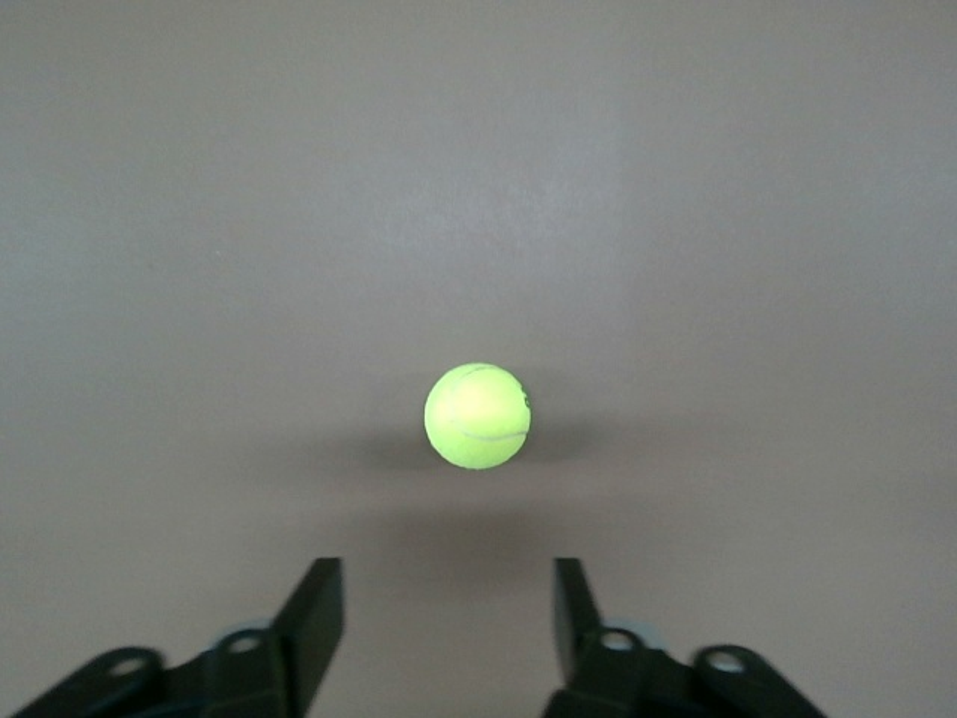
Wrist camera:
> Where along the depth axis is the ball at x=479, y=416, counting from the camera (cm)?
Depth: 35.5 cm.
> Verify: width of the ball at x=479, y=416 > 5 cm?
Yes
